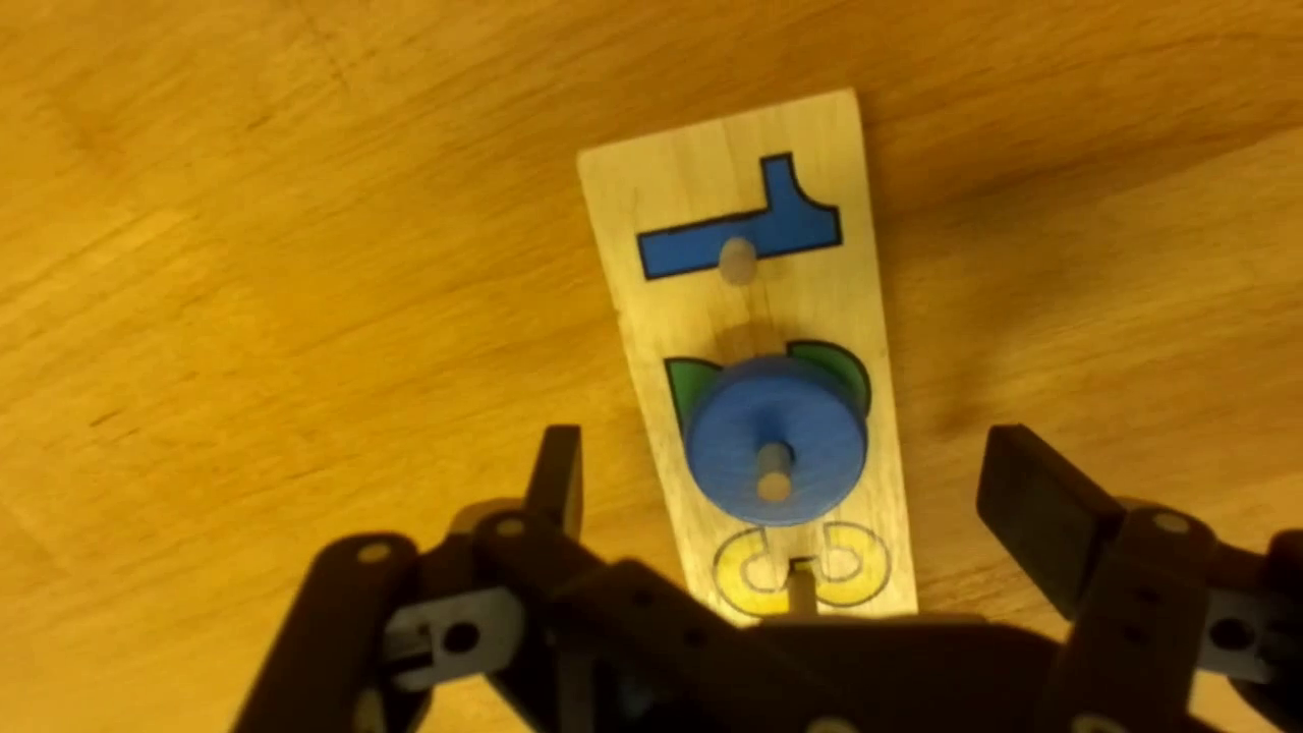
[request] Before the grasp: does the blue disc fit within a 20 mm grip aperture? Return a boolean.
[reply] false
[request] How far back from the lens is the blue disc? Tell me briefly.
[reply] Maybe 158 mm.
